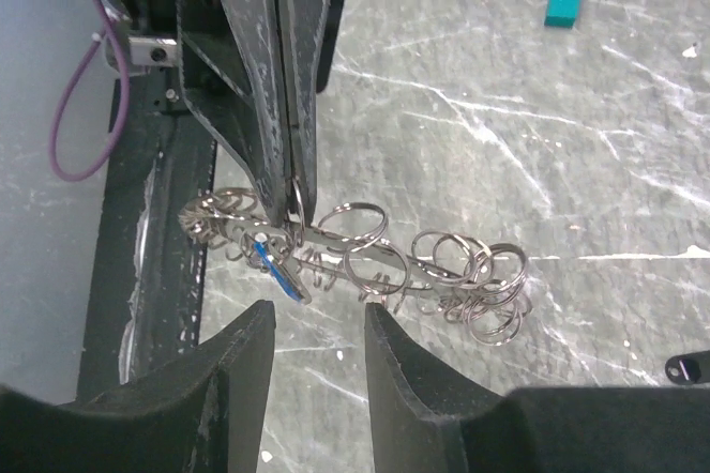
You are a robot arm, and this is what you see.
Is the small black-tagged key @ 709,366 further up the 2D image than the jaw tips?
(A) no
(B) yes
(A)
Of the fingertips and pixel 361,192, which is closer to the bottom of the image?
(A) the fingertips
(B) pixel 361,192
(A)
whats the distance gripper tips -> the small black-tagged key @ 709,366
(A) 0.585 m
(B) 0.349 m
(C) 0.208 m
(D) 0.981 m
(B)
